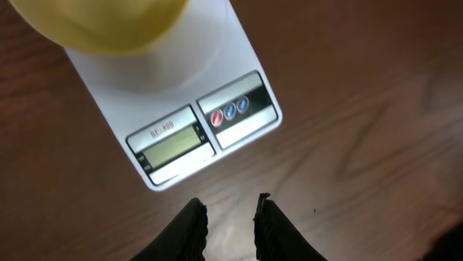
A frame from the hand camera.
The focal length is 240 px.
The left-right offset of the white scale at (181, 124) with respect to the end effector is 4.8 cm to the left.
Looking down the gripper's axis, the fingertips are behind the white scale at (181, 124) by 13.0 cm.
